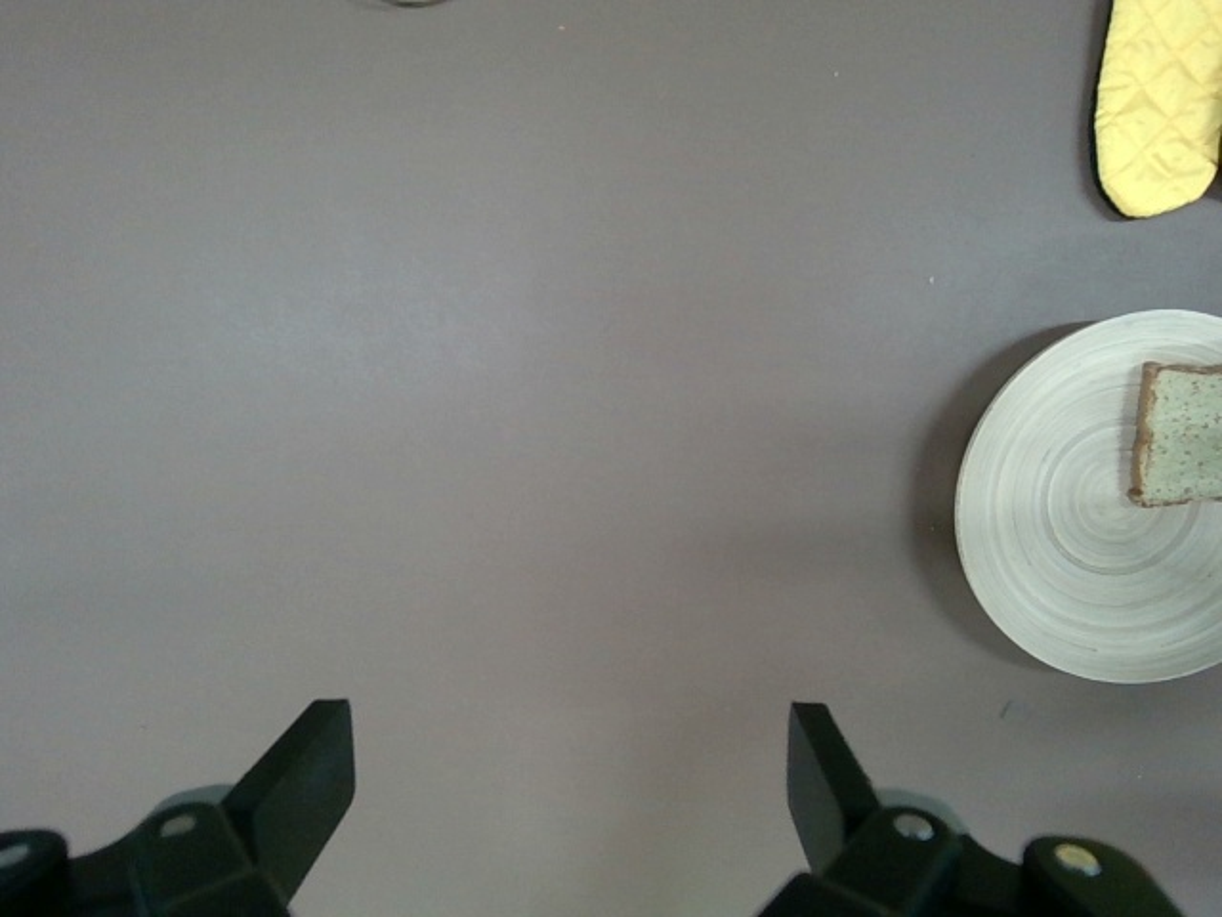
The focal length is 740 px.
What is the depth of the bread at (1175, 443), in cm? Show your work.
Physical size: about 11.1 cm
Edges: (1175, 363), (1175, 503)
Size in pixels = 503 - 363 = 140 px
Depth = focal length * physical size / size in pixels = 740 * 11.1 / 140 = 58.7 cm
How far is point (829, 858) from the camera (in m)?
0.118
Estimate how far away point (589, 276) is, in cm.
59.9
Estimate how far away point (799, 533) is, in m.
0.625
